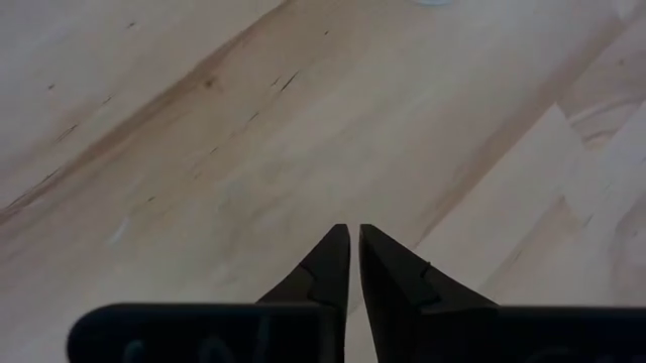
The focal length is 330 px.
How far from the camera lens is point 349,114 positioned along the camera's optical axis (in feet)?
0.552

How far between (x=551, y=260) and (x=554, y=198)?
3.9cm

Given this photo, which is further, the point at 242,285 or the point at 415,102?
the point at 415,102

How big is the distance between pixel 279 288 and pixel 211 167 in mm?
102

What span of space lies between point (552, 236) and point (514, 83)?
9.8cm

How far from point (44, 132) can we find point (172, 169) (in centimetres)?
5.1

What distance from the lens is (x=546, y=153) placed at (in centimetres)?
20.1

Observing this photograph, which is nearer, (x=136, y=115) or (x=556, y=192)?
(x=136, y=115)

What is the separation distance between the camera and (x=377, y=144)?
172 mm

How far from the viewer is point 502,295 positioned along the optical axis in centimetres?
19.5

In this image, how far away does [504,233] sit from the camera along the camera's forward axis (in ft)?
0.636

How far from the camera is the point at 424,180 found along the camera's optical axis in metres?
0.180

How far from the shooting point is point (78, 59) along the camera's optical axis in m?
0.137

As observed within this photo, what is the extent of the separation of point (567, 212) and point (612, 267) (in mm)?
55

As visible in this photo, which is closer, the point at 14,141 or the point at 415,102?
the point at 14,141

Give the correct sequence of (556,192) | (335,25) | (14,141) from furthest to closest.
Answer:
(556,192)
(335,25)
(14,141)

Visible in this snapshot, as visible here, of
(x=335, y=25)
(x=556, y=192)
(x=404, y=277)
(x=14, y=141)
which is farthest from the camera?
(x=556, y=192)

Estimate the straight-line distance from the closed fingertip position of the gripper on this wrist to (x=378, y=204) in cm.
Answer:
6.6

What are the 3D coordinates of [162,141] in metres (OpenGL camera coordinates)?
(-0.073, 0.019, -0.146)

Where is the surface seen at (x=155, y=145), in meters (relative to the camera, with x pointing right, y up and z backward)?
(-0.076, 0.018, -0.145)

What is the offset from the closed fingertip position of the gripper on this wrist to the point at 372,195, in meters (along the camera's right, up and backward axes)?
(0.015, 0.014, -0.063)

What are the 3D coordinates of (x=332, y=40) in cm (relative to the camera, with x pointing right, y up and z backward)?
(0.4, 7.3, -16.5)

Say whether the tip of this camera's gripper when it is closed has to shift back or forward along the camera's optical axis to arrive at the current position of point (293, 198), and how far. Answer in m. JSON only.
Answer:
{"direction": "forward", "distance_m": 0.052}

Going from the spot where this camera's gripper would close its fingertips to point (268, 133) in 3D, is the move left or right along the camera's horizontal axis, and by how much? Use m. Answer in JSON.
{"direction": "left", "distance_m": 0.037}

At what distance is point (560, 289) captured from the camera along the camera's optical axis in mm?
206

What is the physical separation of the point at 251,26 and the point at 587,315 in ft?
0.534

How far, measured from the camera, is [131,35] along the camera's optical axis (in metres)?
0.142
